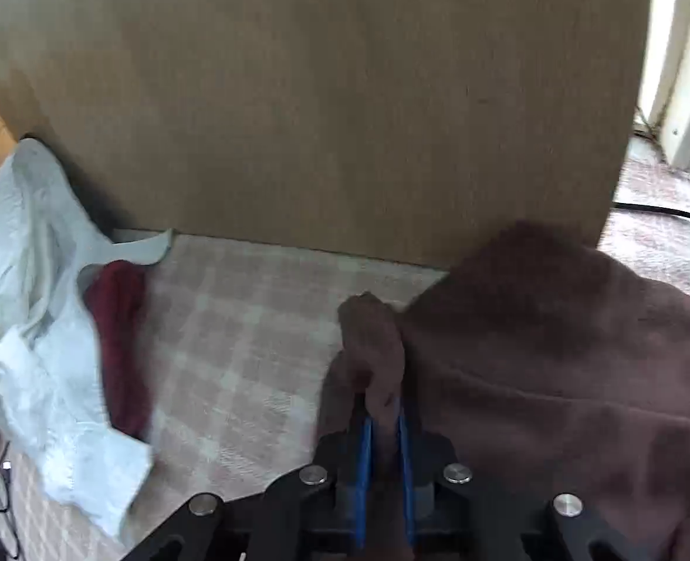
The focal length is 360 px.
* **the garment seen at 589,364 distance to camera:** 5 inches
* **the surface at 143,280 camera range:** 9 inches
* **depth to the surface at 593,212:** 5 inches
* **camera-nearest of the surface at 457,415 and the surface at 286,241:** the surface at 457,415
